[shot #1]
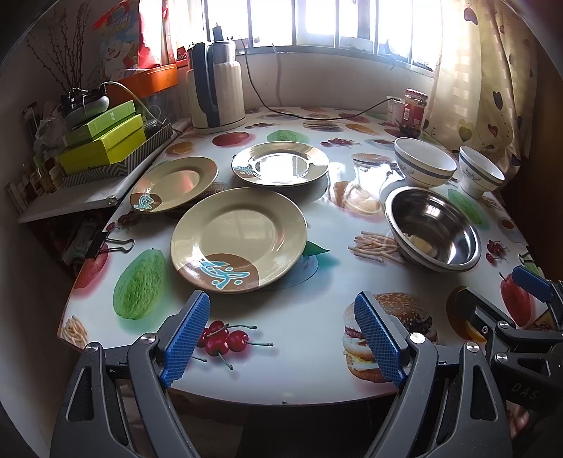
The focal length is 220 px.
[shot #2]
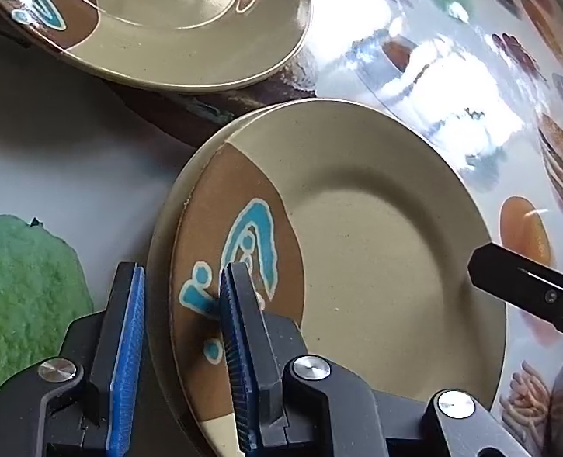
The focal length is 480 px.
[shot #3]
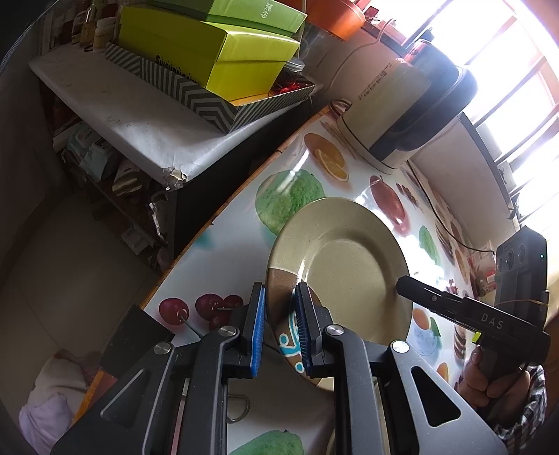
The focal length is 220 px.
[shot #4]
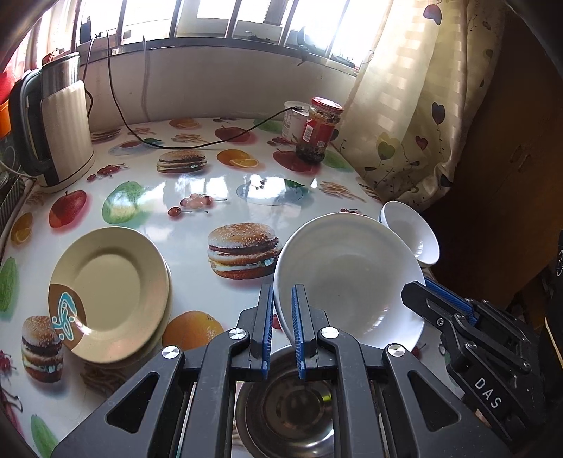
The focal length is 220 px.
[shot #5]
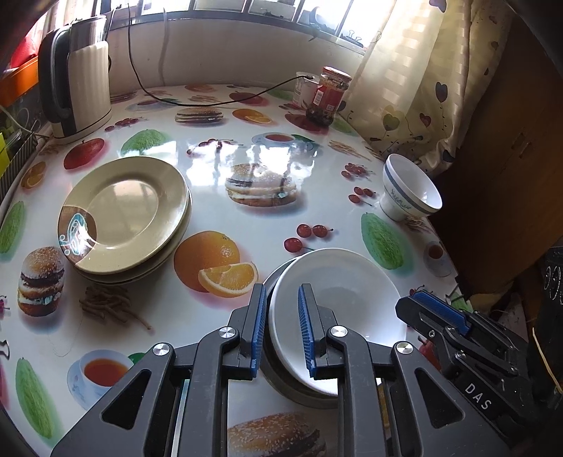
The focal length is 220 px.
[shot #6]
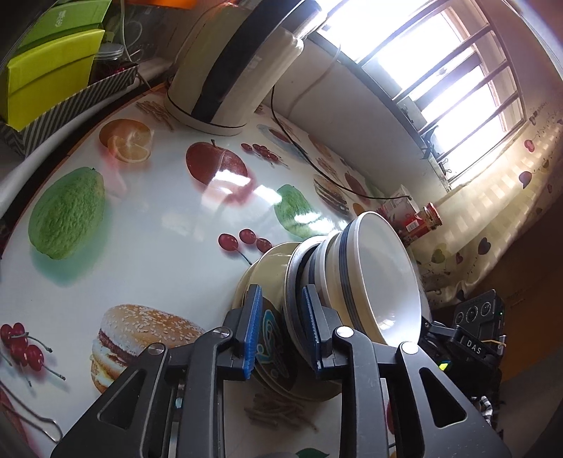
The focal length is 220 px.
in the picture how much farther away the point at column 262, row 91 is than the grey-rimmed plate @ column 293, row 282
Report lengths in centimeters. 11.3 cm.
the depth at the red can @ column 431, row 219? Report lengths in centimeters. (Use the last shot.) 43.3 cm.
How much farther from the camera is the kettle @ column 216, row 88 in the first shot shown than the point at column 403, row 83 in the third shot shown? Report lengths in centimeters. 18.5 cm.
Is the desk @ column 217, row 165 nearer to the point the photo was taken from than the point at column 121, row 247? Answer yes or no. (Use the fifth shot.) No.
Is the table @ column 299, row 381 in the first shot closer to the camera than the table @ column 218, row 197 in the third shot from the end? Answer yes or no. Yes.
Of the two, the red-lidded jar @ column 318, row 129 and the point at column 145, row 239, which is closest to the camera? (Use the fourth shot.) The point at column 145, row 239.
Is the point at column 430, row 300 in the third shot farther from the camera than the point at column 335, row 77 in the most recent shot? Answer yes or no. No.
